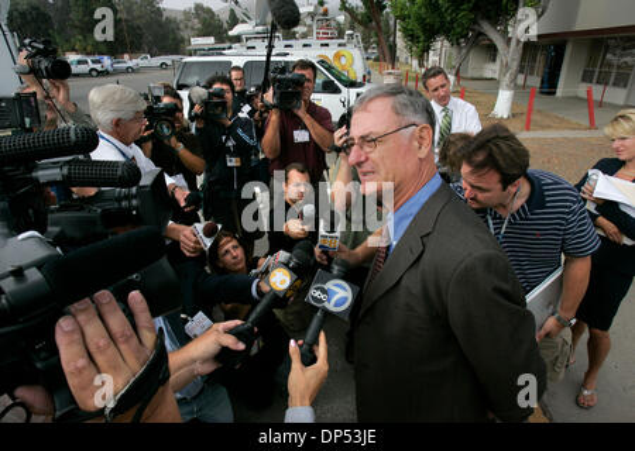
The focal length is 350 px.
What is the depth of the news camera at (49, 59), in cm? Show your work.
Opposite edges: (24, 73), (71, 73)
Physical size across the line of sight ≈ 32.1 cm
Size in the image = 71 - 24 = 47 px
Depth = focal length · physical size / size in the image = 350 · 32.1 / 47 = 239.0 cm
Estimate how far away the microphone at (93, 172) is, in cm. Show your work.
Opposite edges: (31, 173), (141, 175)
Physical size across the line of sight ≈ 28.6 cm
Size in the image = √((141 - 31)² + (175 - 173)²) = 110 px
Depth = focal length · physical size / size in the image = 350 · 28.6 / 110 = 91.0 cm
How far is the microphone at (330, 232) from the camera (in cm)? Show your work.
Opposite edges: (330, 209), (328, 251)
Physical size across the line of sight ≈ 21.7 cm
Size in the image = √((330 - 328)² + (251 - 209)²) = 42 px
Depth = focal length · physical size / size in the image = 350 · 21.7 / 42 = 180.8 cm
